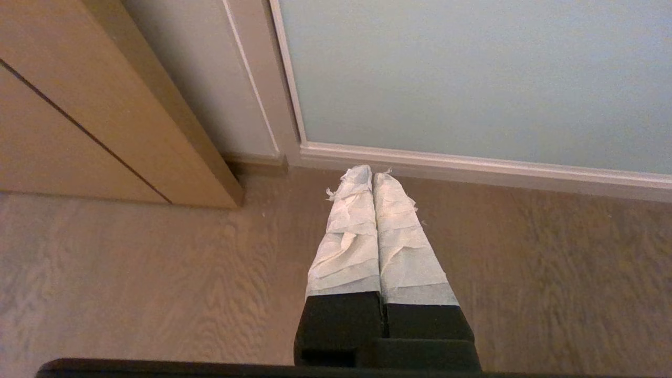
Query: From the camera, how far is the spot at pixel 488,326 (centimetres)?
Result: 62.5
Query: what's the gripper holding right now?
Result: nothing
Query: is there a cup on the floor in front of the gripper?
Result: no, there's no cup in view.
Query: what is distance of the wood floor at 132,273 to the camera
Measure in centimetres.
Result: 73.3
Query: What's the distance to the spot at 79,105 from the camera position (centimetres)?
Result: 47.1
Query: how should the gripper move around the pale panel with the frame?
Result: move slowly near it and avoid bumping or scraping its surface with the fingertips.
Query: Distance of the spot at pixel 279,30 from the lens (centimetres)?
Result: 49.3
